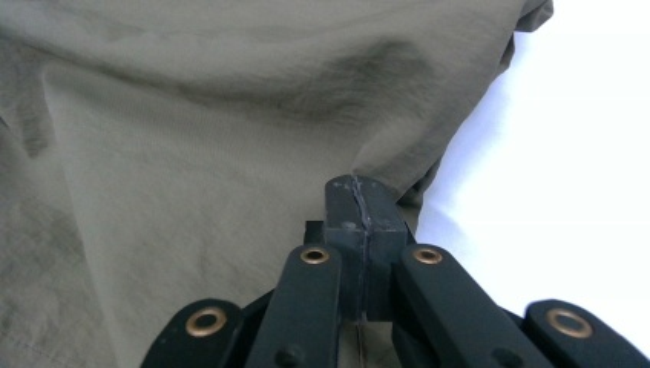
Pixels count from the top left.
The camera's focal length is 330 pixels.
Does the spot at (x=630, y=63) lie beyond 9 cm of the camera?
yes
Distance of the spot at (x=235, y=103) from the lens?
13.0 cm
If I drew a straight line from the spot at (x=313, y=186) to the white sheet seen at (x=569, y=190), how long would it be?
10.1 cm
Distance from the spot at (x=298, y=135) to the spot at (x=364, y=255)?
5.9 cm
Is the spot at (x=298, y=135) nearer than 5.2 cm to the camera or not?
no
